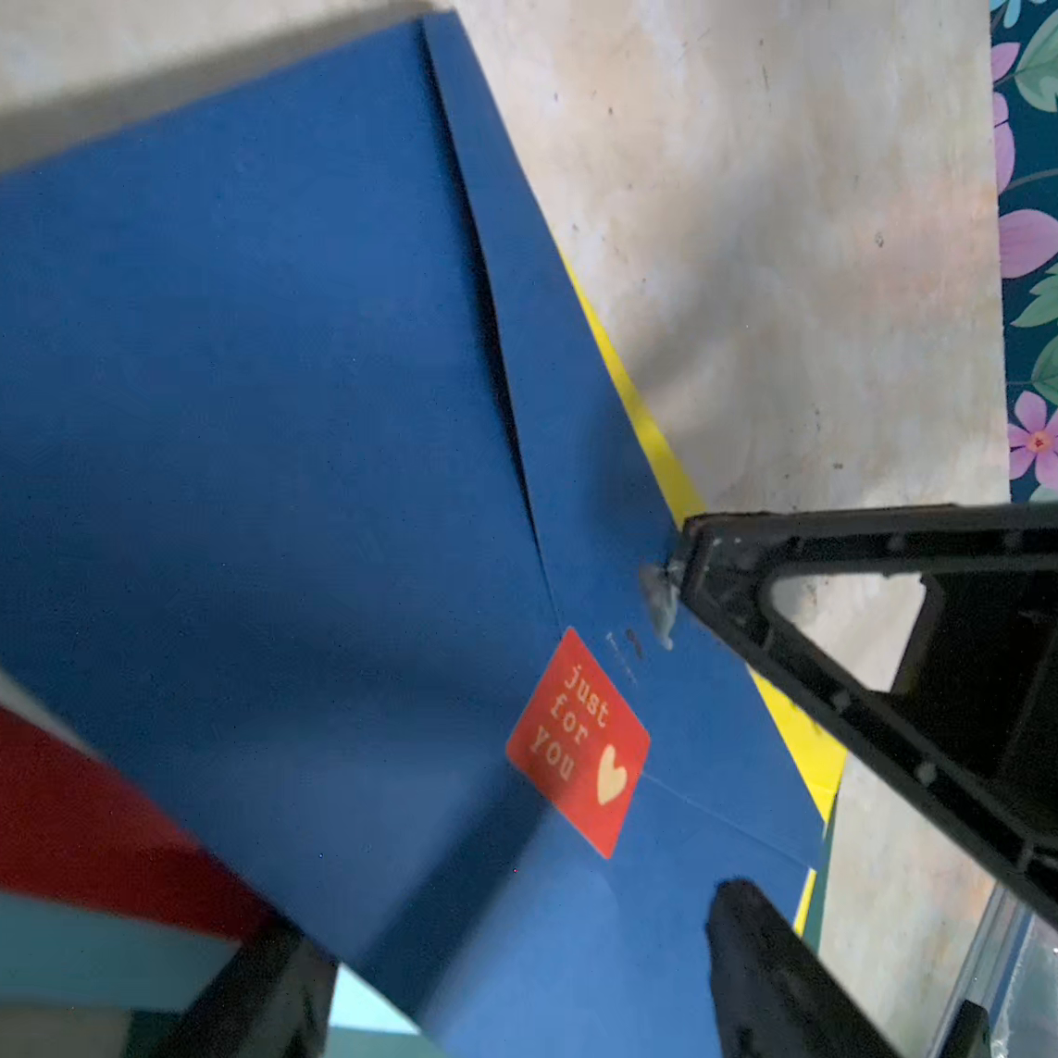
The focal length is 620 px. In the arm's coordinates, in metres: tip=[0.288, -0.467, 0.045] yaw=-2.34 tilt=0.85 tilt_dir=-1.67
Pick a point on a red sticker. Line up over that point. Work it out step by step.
Red sticker: at (579, 742)
Where the gripper would land: (470, 867)
Offset right in the picture: about 0.028 m
Offset up in the picture: about 0.016 m
Picture right, in the arm's axes = (cos(yaw), sin(yaw)) = (cos(-2.34), sin(-2.34)) = (-0.696, -0.718)
Picture up, in the arm's axes = (-sin(yaw), cos(yaw)) = (0.718, -0.696)
Move = offset right * picture right + offset up * picture up = 0.028 * (-0.696, -0.718) + 0.016 * (0.718, -0.696) = (-0.008, -0.031) m
Goal = tip + move = (0.288, -0.467) + (-0.008, -0.031) = (0.280, -0.498) m
Distance to move = sqrt((-0.008)^2 + (-0.031)^2) = 0.032 m
Lined up to begin with (within 0.02 m)? 0.032 >= 0.02, so no
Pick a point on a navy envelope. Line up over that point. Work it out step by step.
Navy envelope: at (197, 399)
Where the gripper would land: (470, 867)
Offset right in the picture: about -0.043 m
Offset up in the picture: about 0.069 m
Picture right, in the arm's axes = (cos(yaw), sin(yaw)) = (cos(-2.34), sin(-2.34)) = (-0.696, -0.718)
Picture up, in the arm's axes = (-sin(yaw), cos(yaw)) = (0.718, -0.696)
Move = offset right * picture right + offset up * picture up = -0.043 * (-0.696, -0.718) + 0.069 * (0.718, -0.696) = (0.079, -0.017) m
Goal = tip + move = (0.288, -0.467) + (0.079, -0.017) = (0.367, -0.484) m
Distance to move = sqrt(0.079^2 + (-0.017)^2) = 0.081 m
Lined up to begin with (within 0.02 m)? 0.081 >= 0.02, so no
